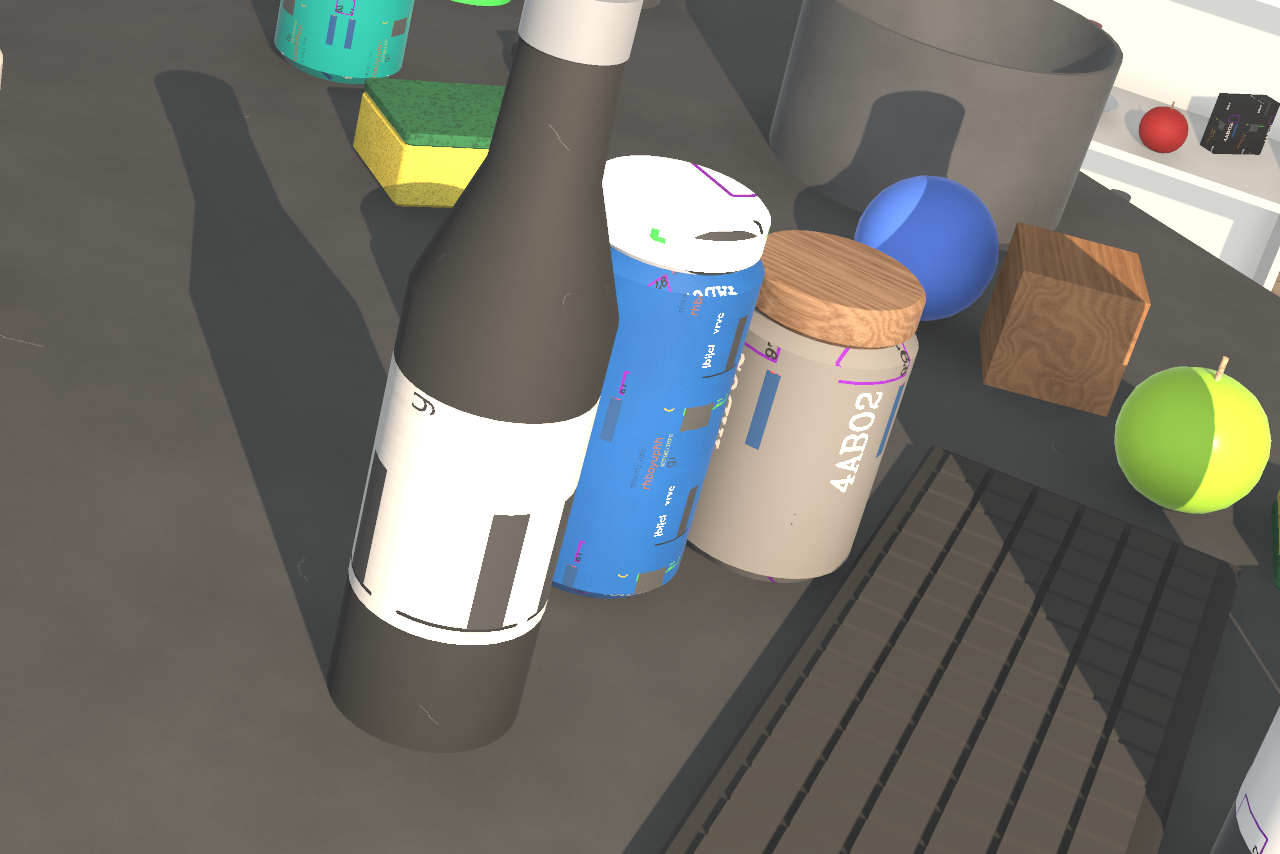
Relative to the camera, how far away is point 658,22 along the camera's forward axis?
50.97 inches

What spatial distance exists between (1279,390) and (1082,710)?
375mm

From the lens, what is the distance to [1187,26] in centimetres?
292.5

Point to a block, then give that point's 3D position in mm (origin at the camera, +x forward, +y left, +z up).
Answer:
(1063,319), at (934, -185, 47)

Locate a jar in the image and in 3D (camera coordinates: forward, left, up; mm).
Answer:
(808, 408), at (723, -57, 6)

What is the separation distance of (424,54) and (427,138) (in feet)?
0.68

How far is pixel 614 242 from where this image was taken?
0.67 metres

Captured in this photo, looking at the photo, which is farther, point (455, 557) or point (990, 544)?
point (990, 544)

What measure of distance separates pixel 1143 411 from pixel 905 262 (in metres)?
0.14

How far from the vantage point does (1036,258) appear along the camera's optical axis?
3.091 feet

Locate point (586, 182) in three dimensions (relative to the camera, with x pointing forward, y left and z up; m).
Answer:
(0.567, 0.014, 0.065)

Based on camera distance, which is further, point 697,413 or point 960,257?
point 960,257

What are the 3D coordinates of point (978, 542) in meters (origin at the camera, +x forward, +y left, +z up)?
(0.790, -0.125, -0.043)

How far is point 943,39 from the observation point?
1214mm

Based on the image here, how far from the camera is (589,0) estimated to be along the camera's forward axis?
539 mm

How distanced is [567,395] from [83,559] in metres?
0.19

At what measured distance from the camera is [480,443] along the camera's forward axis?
0.58 m

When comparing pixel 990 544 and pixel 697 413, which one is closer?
pixel 697 413

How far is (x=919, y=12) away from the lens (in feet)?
3.96
